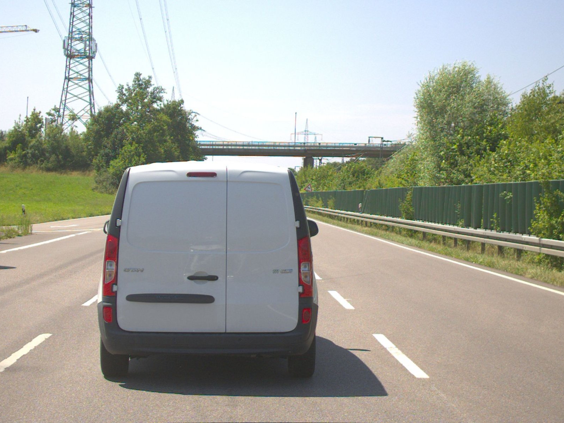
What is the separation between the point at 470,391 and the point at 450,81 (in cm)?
4398

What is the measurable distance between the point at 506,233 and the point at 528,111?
2484 centimetres

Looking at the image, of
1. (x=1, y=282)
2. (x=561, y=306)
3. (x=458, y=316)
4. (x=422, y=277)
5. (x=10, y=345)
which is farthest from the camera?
(x=422, y=277)

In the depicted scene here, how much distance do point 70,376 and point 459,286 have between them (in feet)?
39.0

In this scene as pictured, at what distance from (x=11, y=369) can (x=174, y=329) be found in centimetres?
192

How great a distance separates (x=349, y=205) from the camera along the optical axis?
248ft

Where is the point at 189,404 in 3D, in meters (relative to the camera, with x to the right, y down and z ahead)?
(-0.67, 1.40, 8.81)

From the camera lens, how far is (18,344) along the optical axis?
469 inches

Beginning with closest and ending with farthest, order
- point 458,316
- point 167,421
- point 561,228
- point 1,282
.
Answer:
1. point 167,421
2. point 458,316
3. point 1,282
4. point 561,228

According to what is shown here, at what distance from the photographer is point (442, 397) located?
9281mm

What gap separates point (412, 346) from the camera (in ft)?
40.3

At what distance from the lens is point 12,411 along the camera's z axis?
8307mm

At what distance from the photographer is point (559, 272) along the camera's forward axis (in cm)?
2340

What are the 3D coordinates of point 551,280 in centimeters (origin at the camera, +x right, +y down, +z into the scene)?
(508, 129, 2284)

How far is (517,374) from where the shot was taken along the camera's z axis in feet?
34.5

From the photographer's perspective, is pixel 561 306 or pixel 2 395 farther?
pixel 561 306

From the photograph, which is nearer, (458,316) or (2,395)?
(2,395)

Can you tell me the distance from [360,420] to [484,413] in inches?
36.5

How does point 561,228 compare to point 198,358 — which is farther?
point 561,228

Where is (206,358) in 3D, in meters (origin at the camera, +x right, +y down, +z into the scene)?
(-0.57, 1.10, 9.12)

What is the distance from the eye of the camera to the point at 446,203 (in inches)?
1574

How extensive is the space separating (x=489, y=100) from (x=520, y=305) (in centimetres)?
3494

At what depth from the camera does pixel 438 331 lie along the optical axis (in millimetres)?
13758
